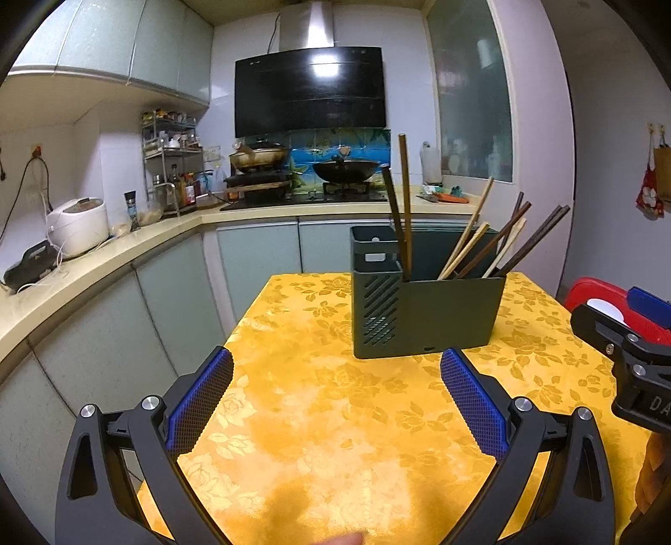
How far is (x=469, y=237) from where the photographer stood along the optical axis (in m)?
0.31

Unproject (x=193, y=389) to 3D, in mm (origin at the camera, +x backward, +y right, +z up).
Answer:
(-67, -44, -35)

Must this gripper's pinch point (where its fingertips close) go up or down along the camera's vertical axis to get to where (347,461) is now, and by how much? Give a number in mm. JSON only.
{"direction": "down", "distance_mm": 136}

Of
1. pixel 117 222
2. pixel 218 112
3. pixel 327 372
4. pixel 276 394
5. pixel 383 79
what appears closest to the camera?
pixel 276 394

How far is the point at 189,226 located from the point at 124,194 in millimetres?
393

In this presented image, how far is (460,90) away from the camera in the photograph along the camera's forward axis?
889 millimetres

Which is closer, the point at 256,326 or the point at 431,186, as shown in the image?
the point at 256,326

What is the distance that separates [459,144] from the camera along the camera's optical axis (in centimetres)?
106.4

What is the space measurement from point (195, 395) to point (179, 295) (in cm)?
95.9

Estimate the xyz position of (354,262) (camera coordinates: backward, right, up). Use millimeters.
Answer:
(-289, 22, 18)

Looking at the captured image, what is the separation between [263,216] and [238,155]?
1.220ft

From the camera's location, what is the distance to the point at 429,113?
1247 mm

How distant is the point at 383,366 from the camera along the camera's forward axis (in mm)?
322

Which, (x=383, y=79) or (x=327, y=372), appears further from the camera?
(x=383, y=79)

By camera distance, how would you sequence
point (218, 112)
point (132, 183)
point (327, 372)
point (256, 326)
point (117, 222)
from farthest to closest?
point (218, 112) > point (132, 183) > point (117, 222) > point (256, 326) > point (327, 372)

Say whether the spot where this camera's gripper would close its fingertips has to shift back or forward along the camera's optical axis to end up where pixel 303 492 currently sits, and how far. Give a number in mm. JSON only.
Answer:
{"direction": "forward", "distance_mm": 35}

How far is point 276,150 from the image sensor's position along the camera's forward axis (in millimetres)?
1080

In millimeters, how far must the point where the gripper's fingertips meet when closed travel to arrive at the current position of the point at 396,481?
161

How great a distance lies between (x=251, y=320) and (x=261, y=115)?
1243 millimetres

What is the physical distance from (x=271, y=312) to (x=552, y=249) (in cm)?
98.5

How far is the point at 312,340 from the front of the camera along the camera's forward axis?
380mm

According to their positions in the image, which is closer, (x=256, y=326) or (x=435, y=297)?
(x=435, y=297)

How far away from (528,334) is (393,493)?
0.34 m

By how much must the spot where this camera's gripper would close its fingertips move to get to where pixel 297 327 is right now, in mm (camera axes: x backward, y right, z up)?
(-284, -60, -45)

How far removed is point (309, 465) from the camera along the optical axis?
19.3cm

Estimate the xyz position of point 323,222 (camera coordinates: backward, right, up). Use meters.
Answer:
(-0.992, -0.045, 0.217)

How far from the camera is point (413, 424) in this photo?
231mm
